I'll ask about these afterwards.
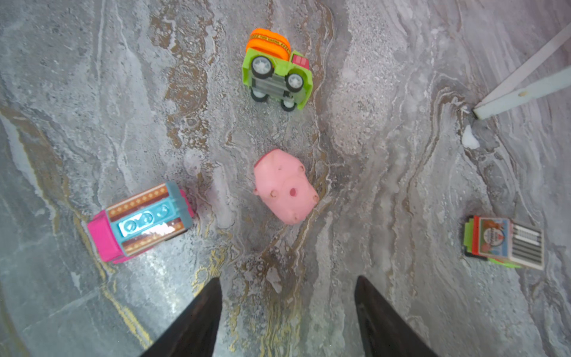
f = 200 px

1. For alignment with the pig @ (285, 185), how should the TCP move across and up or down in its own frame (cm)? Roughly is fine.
It needs 0 centimetres left and 3 centimetres up.
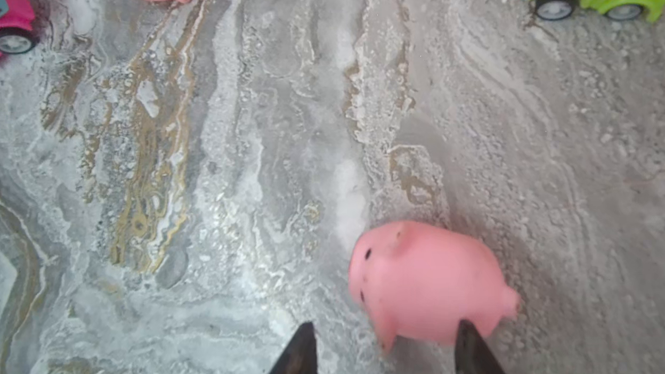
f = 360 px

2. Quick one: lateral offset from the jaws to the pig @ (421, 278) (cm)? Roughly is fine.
It's 1 centimetre right.
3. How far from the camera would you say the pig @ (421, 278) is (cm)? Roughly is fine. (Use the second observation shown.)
10 centimetres or so.
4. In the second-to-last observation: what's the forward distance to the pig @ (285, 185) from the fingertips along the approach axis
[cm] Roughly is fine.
That'd be 4 centimetres.
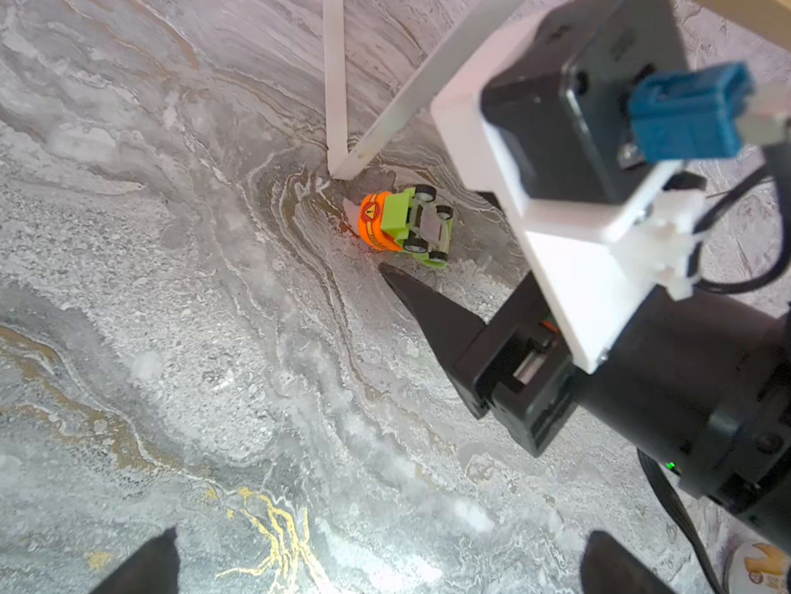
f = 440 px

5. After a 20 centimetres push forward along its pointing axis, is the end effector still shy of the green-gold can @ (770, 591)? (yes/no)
no
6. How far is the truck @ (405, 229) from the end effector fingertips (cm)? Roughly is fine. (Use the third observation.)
Looks like 15 centimetres.
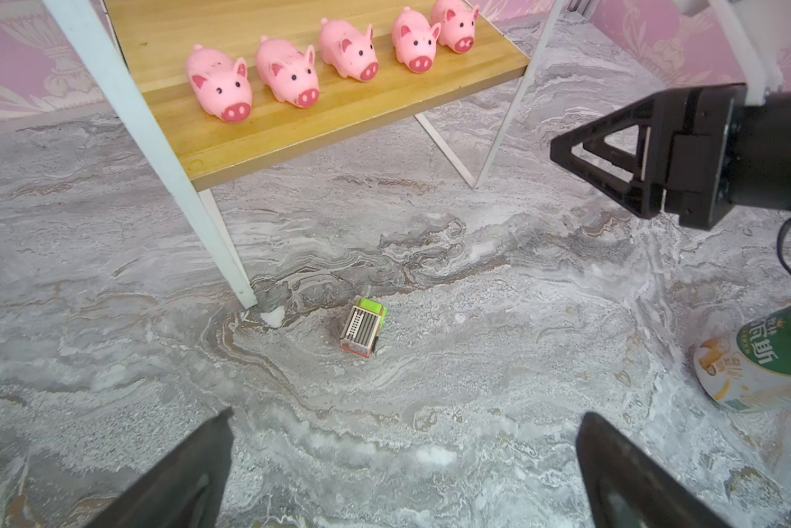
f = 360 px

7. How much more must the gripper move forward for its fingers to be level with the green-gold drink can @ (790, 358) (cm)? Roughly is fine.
14 centimetres along the approach axis.
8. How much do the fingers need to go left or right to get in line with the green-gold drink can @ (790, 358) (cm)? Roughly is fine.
For the green-gold drink can @ (790, 358): 30 centimetres right.
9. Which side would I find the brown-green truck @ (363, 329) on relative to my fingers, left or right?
Left.
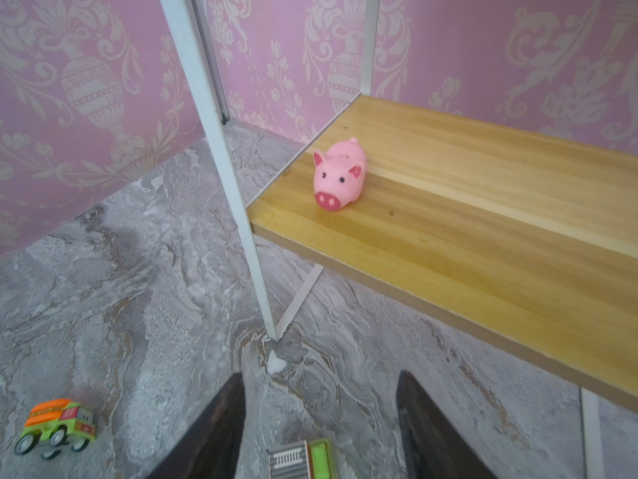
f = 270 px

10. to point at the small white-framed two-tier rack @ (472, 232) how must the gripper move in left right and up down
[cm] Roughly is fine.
9 centimetres right and 2 centimetres up, then it's aligned.
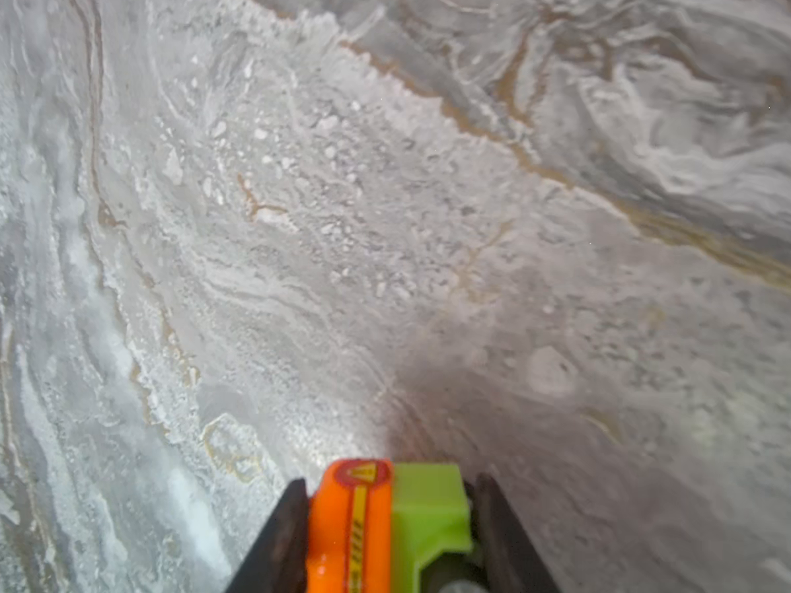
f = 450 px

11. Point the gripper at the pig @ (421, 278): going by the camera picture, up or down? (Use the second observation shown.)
Looks like up.
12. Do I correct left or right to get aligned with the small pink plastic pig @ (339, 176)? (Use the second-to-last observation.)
That's right.
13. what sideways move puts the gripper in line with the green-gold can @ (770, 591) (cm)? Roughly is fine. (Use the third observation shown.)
Estimate: 31 centimetres right.
